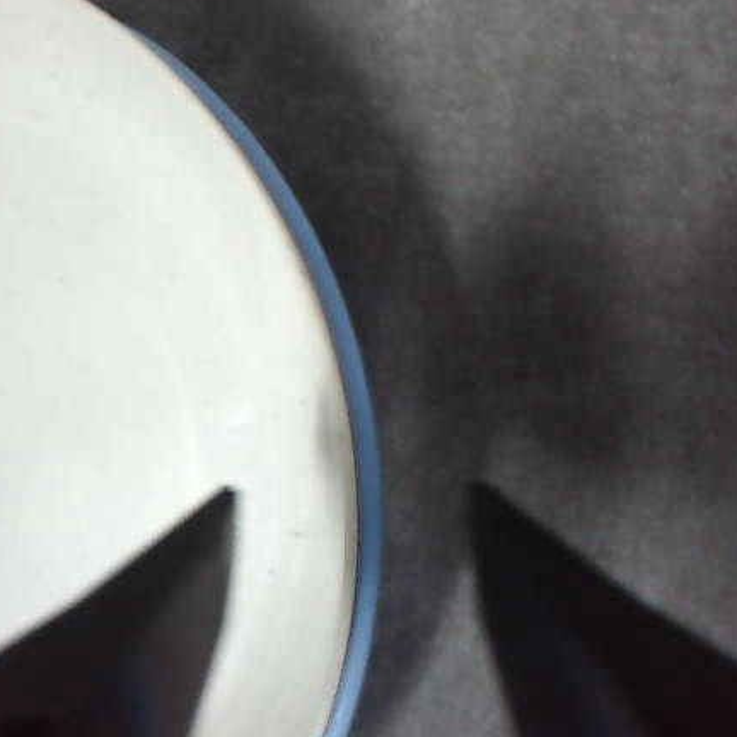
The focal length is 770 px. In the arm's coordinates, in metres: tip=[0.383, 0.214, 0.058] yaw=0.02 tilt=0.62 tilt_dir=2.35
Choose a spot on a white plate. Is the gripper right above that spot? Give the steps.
White plate: pixel (14, 345)
Going straight down, the gripper lands at: (355, 509)
Gap right in the picture ~ -0.085 m
Gap up in the picture ~ 0.027 m
Picture right, in the arm's axes = (cos(yaw), sin(yaw)) = (cos(0.02), sin(0.02)) = (1.000, 0.020)
Picture up, in the arm's axes = (-sin(yaw), cos(yaw)) = (-0.020, 1.000)
Move = gap right * picture right + gap up * picture up = -0.085 * (1.000, 0.020) + 0.027 * (-0.020, 1.000) = (-0.086, 0.025) m
Goal = tip + move = (0.383, 0.214) + (-0.086, 0.025) = (0.297, 0.239) m
Length of the move = sqrt((-0.086)**2 + 0.025**2) = 0.090 m
Lined up (within 0.02 m)? 0.090 >= 0.02, so no
